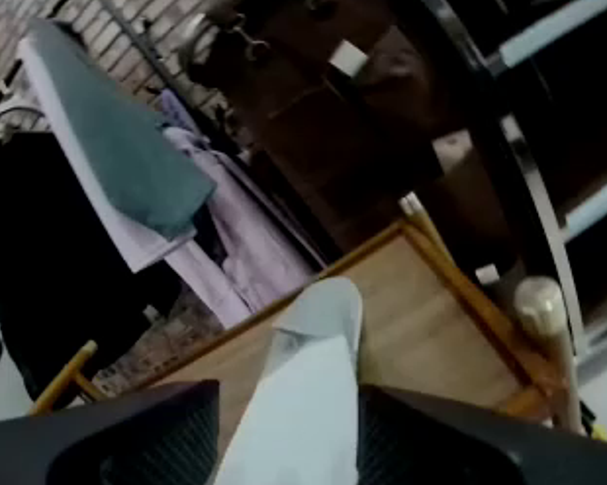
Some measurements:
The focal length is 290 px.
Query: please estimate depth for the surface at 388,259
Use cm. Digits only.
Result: 34.6
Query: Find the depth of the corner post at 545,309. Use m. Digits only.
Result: 0.117
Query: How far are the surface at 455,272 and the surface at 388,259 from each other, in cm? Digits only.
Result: 11.8
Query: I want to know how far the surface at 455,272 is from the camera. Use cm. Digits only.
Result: 23.1
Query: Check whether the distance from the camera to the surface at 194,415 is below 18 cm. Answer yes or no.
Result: yes
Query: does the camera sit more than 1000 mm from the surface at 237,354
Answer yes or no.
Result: no
